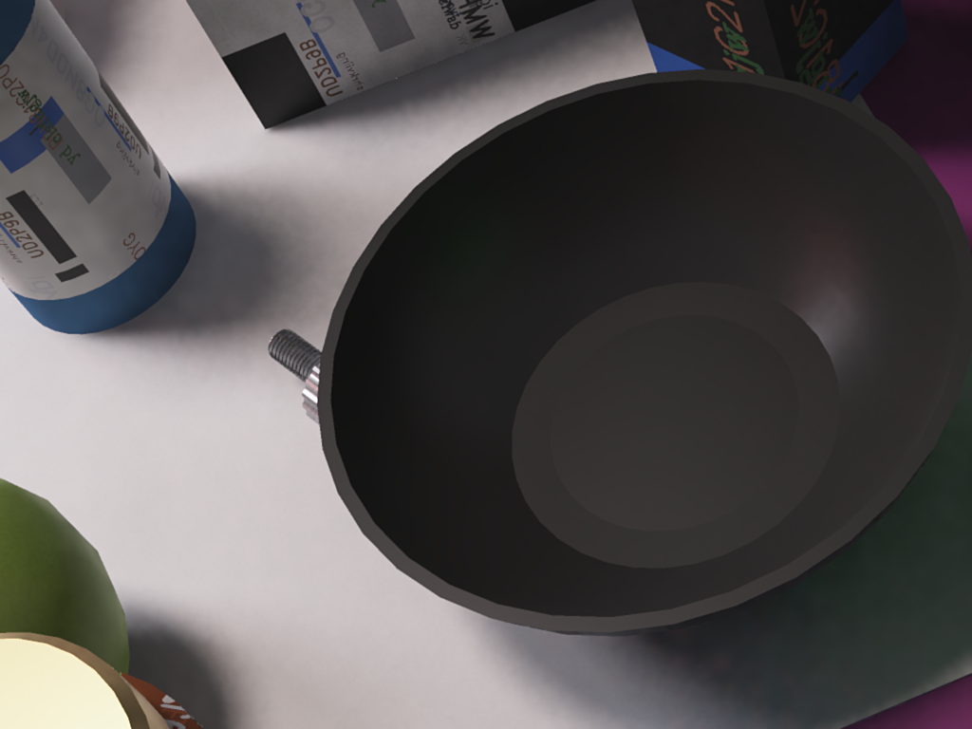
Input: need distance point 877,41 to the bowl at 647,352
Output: 92 millimetres
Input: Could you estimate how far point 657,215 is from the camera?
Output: 423 millimetres
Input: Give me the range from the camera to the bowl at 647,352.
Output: 416 millimetres
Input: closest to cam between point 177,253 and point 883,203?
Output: point 883,203
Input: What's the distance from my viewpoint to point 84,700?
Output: 275 millimetres
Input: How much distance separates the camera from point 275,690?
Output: 402 millimetres
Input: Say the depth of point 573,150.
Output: 421 millimetres
